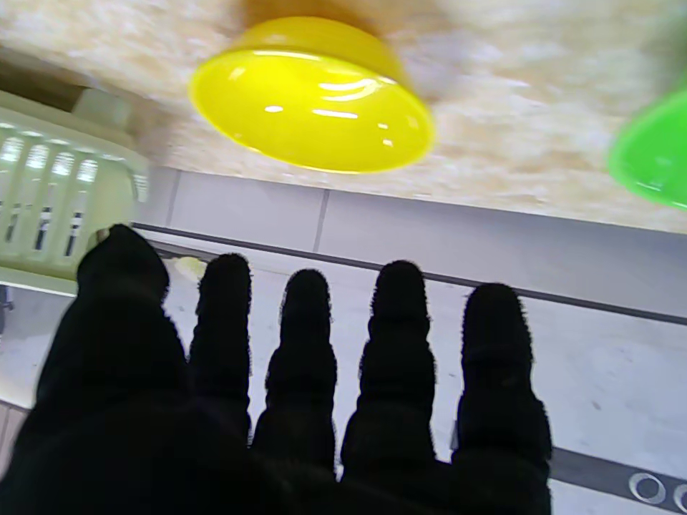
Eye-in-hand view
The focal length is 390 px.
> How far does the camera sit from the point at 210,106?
24.2 cm
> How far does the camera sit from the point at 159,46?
26.4 cm
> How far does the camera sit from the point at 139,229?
58.4 cm
